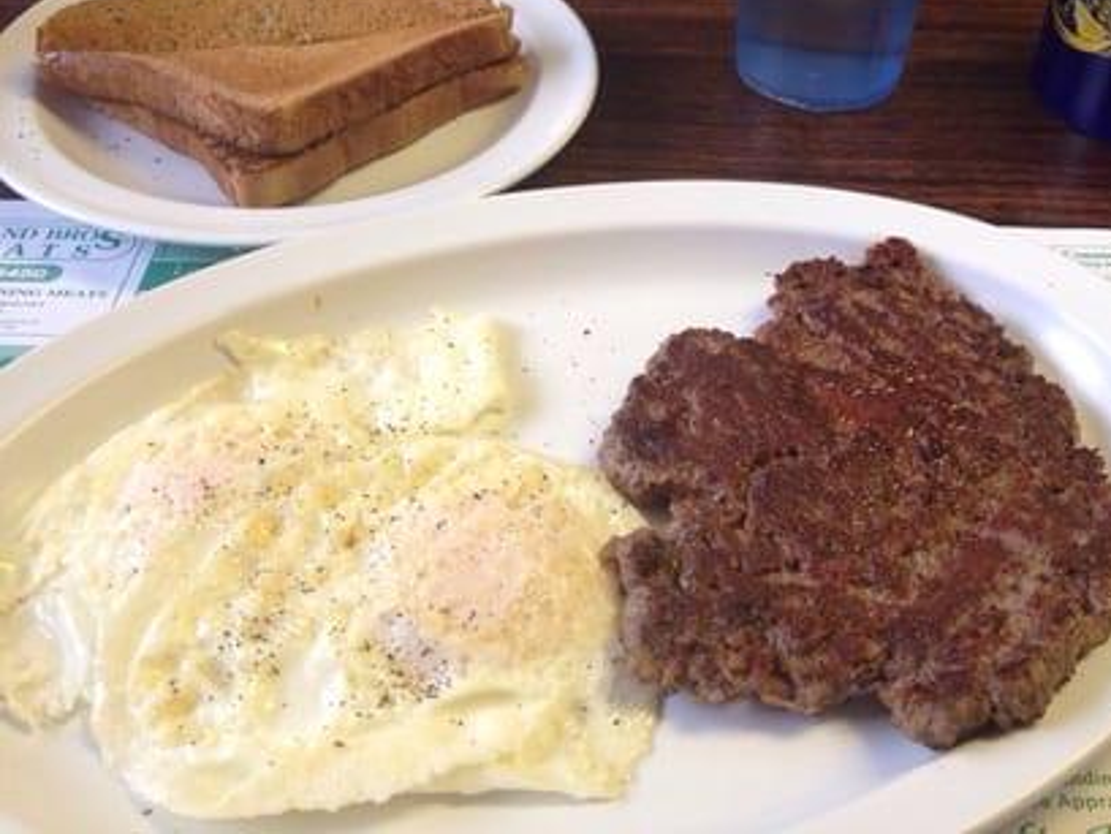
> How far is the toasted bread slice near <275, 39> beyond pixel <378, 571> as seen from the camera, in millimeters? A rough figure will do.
139 mm
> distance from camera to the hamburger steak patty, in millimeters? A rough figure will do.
403 mm
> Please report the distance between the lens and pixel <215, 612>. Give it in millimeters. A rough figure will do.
388 mm
